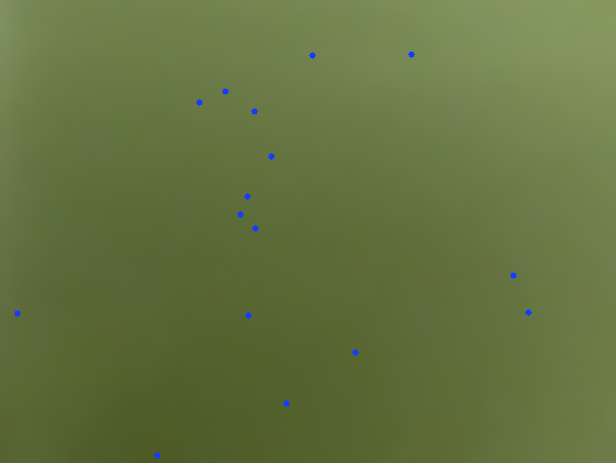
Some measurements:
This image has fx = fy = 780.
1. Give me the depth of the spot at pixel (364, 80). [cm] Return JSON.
{"answer_cm": 5.6}
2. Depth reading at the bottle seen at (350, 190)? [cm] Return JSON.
{"answer_cm": 5.7}
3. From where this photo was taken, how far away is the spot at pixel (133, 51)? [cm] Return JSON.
{"answer_cm": 5.6}
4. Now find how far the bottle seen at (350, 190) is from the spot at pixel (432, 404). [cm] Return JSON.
{"answer_cm": 1.8}
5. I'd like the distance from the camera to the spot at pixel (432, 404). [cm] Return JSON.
{"answer_cm": 6.2}
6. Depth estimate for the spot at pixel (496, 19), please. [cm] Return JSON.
{"answer_cm": 5.6}
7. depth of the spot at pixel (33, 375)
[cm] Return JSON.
{"answer_cm": 6.5}
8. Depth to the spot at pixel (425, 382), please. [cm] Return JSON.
{"answer_cm": 6.2}
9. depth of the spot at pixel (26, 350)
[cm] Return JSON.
{"answer_cm": 6.5}
